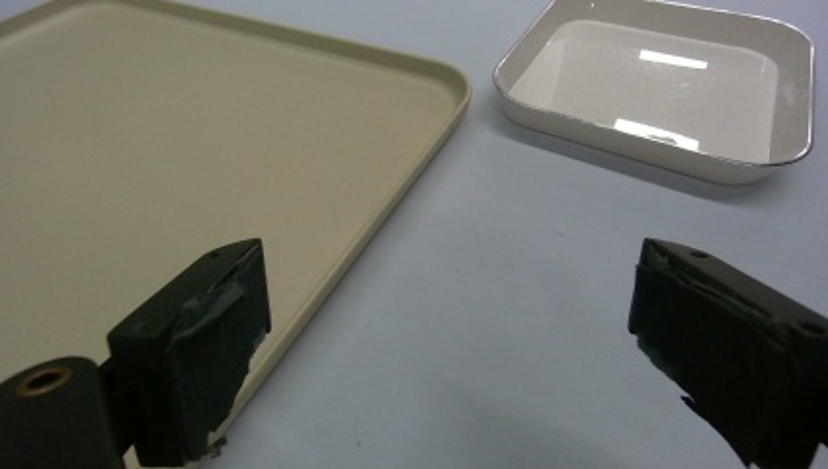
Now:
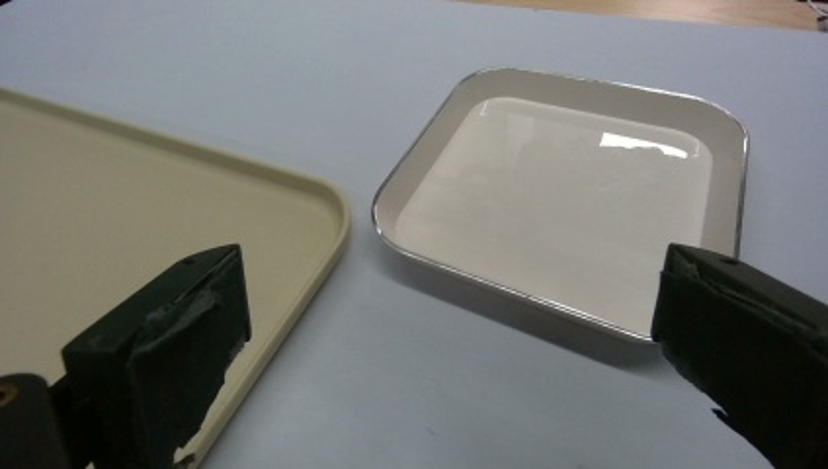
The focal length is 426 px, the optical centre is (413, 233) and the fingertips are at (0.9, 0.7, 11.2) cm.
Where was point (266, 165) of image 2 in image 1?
[387, 50]
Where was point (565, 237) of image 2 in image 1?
[657, 114]
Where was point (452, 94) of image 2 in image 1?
[552, 6]
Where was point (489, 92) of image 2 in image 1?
[574, 14]
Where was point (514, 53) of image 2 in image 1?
out of view
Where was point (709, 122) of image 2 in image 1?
[777, 39]
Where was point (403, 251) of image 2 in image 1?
[524, 104]
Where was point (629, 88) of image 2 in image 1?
[704, 10]
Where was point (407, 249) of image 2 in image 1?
[528, 103]
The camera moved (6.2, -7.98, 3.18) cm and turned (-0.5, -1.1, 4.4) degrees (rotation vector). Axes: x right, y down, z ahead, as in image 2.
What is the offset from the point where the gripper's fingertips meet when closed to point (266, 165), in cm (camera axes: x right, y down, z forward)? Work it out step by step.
In image 1: (387, 50)
Lens distortion: small
With the camera's turn undone = (387, 50) rotated by (0.5, 1.1, -4.4) degrees = (381, 48)
Shift in y = 48 − 165 = -117 px
Pixels from centre = 48 − 233 = -185 px
Depth = (focal length × move down − pixels from centre × move ahead) ÷ shift = (426 × (-7.98) − (-185) × 3.18) ÷ (-117) = (-3399.48 − (-588.3)) ÷ (-117) = -2811.18 ÷ (-117) = 24.0 cm
Right of the camera = (x − centre x) × depth ÷ focal length = (266 − 413) × 24.0 ÷ 426 = -8.3 cm
Down from the camera = (y − centre y) × depth ÷ focal length = (165 − 233) × 24.0 ÷ 426 = -3.8 cm
Offset = (right, down, depth) − fingertips = (-8.3, -3.8, 24.0) − (0.9, 0.7, 11.2) = (-9.2, -4.5, 12.8) cm
Is that point where the fingertips would close? no
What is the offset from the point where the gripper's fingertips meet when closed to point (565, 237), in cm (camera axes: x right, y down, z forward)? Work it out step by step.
In image 1: (657, 114)
Lens distortion: small
With the camera's turn undone = (657, 114) rotated by (0.5, 1.1, -4.4) degrees = (658, 90)
Shift in y = 90 − 237 = -147 px
Pixels from centre = 90 − 233 = -143 px
Depth = (focal length × move down − pixels from centre × move ahead) ÷ shift = (426 × (-7.98) − (-143) × 3.18) ÷ (-147) = (-3399.48 − (-454.74)) ÷ (-147) = -2944.74 ÷ (-147) = 20.0 cm
Right of the camera = (x − centre x) × depth ÷ focal length = (565 − 413) × 20.0 ÷ 426 = 7.1 cm
Down from the camera = (y − centre y) × depth ÷ focal length = (237 − 233) × 20.0 ÷ 426 = 0.2 cm
Offset = (right, down, depth) − fingertips = (7.1, 0.2, 20.0) − (0.9, 0.7, 11.2) = (6.2, -0.5, 8.8) cm
Is that point where the fingertips would close? no
